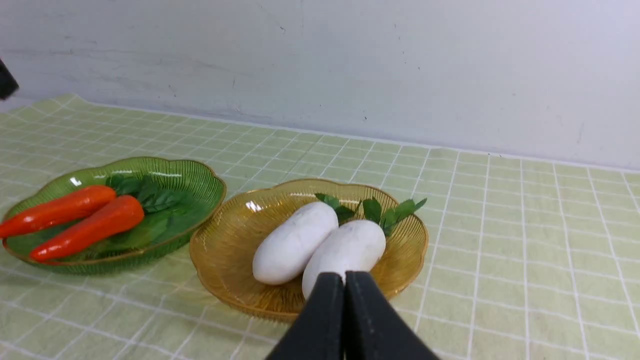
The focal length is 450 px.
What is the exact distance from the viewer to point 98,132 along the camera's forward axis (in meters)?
0.857

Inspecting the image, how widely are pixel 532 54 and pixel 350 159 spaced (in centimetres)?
31.2

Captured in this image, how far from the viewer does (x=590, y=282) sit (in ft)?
1.546

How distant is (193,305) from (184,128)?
50.4 centimetres

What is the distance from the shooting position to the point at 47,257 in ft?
1.478

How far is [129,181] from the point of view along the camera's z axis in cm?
61.9

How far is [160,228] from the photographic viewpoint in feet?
1.850

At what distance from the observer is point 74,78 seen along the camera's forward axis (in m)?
1.009

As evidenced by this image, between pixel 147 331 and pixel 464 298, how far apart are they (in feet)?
0.999

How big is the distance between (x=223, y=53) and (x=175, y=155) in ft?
0.749

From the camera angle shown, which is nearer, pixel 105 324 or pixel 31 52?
pixel 105 324

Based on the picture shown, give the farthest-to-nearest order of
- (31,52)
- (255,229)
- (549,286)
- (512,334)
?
1. (31,52)
2. (255,229)
3. (549,286)
4. (512,334)

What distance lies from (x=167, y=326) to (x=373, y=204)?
10.24 inches

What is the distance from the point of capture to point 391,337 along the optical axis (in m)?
0.083

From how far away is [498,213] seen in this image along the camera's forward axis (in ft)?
1.950

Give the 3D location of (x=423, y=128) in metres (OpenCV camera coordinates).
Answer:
(0.164, -0.105, 0.791)

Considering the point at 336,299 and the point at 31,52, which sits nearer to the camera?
the point at 336,299

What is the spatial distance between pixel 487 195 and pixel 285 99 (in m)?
0.415

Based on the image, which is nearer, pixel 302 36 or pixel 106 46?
pixel 302 36

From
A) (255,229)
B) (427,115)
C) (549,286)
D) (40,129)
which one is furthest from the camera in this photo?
(40,129)

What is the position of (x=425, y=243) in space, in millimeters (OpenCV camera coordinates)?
(100, 58, 476)

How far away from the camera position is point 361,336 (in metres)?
0.085

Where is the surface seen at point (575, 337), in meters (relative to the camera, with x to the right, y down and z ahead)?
(0.219, 0.133, 0.407)
